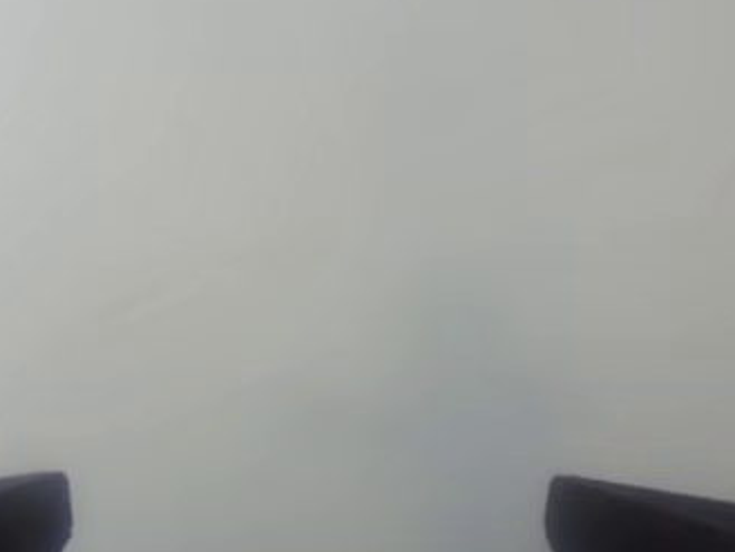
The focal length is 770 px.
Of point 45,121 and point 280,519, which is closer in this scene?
point 45,121

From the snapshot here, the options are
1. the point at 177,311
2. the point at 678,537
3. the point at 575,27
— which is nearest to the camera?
the point at 678,537

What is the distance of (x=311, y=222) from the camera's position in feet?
1.427

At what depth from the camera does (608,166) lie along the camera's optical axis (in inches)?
16.75

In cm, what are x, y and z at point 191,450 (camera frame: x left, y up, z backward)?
(11.7, -11.6, -49.3)

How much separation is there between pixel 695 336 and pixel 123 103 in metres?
0.380

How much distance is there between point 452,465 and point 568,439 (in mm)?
80

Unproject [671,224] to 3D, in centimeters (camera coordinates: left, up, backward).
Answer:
(-18.4, 3.2, -43.9)

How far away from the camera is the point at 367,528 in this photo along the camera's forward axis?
1.702 ft

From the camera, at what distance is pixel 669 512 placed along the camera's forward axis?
7.7cm

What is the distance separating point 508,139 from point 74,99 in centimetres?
24.3

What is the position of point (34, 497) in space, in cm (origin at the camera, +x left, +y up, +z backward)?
(4.5, -3.0, -9.4)

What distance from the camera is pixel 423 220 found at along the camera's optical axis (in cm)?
43.6

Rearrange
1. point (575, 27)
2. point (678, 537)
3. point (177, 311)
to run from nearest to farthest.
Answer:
1. point (678, 537)
2. point (575, 27)
3. point (177, 311)

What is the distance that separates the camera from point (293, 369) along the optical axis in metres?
0.472

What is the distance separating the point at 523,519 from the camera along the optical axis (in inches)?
20.46

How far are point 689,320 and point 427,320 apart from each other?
0.563 feet

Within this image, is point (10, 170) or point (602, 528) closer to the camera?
point (602, 528)

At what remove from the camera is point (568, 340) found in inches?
18.40

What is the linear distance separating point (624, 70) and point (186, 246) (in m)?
0.270

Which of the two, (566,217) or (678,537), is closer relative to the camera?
(678,537)

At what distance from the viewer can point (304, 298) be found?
45.3 centimetres

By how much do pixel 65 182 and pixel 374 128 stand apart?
0.181 metres
